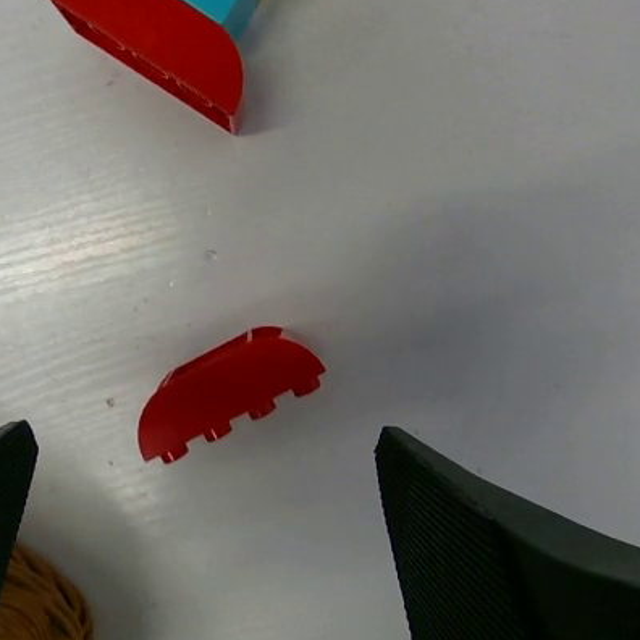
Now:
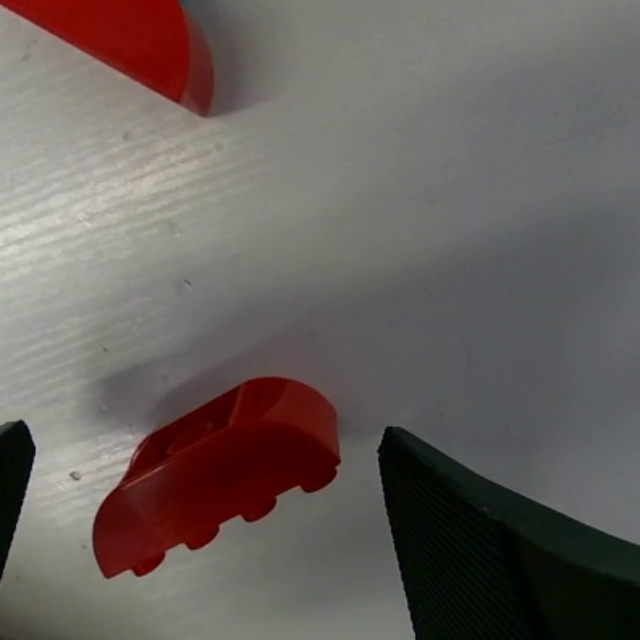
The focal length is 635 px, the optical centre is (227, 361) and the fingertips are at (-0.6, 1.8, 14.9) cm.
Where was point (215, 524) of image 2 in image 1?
[227, 420]
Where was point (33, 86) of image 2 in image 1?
[113, 104]
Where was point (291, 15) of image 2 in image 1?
[301, 74]
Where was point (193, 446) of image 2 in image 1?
[214, 361]
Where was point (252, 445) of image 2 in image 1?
[258, 357]
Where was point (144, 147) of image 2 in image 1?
[191, 152]
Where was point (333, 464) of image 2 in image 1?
[319, 372]
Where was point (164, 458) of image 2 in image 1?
[194, 371]
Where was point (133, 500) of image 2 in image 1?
[167, 400]
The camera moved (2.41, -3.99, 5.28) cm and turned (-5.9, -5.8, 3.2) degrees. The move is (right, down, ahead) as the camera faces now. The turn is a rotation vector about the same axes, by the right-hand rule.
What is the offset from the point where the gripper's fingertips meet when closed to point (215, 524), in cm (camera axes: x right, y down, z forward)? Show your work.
Same point in image 1: (227, 420)
Lens distortion: small
With the camera's turn undone = (227, 420) rotated by (5.9, 5.8, -3.2) degrees = (293, 353)
Parallax in y = 353 - 524 = -171 px
Pixels from centre = 353 - 361 = -8 px
Depth = (focal length * move down - pixels from centre * move ahead) / parallax = (635 * (-3.99) - (-8) * 5.28) / (-171) = (-2533.65 - (-42.24)) / (-171) = -2491.41 / (-171) = 14.6 cm
Right of the camera = (x - centre x) * depth / focal length = (215 - 227) * 14.6 / 635 = -0.3 cm
Down from the camera = (y - centre y) * depth / focal length = (524 - 361) * 14.6 / 635 = 3.7 cm
From the fingertips = (right, down, depth) - fingertips = (-0.3, 3.7, 14.6) - (-0.6, 1.8, 14.9) = (0.3, 1.9, -0.3) cm
If I closed now, would that point be between the fingertips? maybe
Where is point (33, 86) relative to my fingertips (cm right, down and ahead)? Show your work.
Same point in image 1: (113, 104)
Lens distortion: small
With the camera's turn undone = (113, 104) rotated by (5.9, 5.8, -3.2) degrees = (158, 34)
Parallax in x = 158 - 33 = 125 px
Pixels from centre = 158 - 227 = -69 px
Depth = (focal length * move right - pixels from centre * move ahead) / parallax = (635 * 2.41 - (-69) * 5.28) / 125 = (1530.35 - (-364.32)) / 125 = 1894.67 / 125 = 15.2 cm
Right of the camera = (x - centre x) * depth / focal length = (33 - 227) * 15.2 / 635 = -4.6 cm
Down from the camera = (y - centre y) * depth / focal length = (86 - 361) * 15.2 / 635 = -6.6 cm
From the fingertips = (right, down, depth) - fingertips = (-4.6, -6.6, 15.2) - (-0.6, 1.8, 14.9) = (-4.0, -8.4, 0.3) cm
If I closed now, would that point be between the fingertips? no
